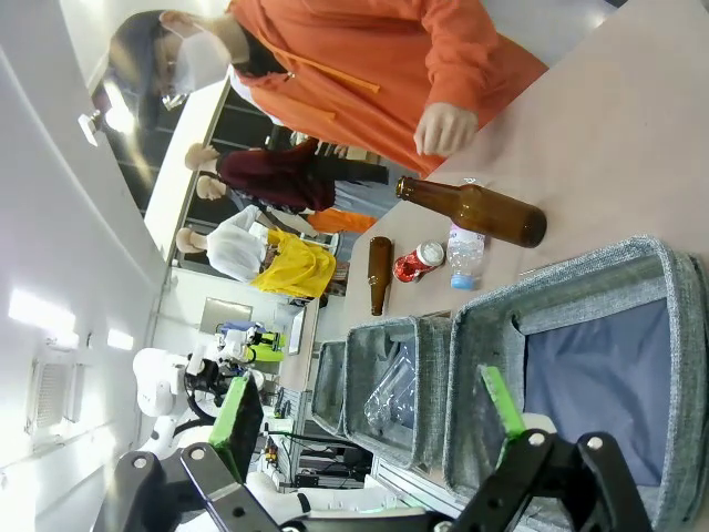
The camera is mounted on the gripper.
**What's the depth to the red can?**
In this image, the depth of the red can is roughly 28.9 in.

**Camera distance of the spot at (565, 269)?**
The distance between the lens and the spot at (565, 269) is 12.1 in.

